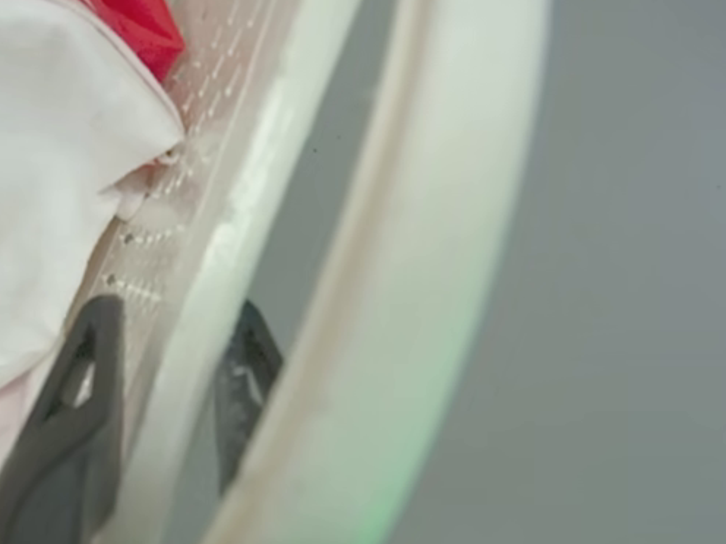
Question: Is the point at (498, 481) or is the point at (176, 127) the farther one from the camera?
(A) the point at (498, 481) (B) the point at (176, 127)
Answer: (A) the point at (498, 481)

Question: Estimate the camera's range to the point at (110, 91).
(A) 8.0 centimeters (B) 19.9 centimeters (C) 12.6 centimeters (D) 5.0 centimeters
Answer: (B) 19.9 centimeters

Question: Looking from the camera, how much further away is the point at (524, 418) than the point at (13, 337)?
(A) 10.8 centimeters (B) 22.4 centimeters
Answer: (A) 10.8 centimeters

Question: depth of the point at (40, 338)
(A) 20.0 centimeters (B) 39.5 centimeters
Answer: (A) 20.0 centimeters

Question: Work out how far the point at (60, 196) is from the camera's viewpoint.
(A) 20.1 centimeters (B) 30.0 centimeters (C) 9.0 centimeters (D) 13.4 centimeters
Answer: (A) 20.1 centimeters

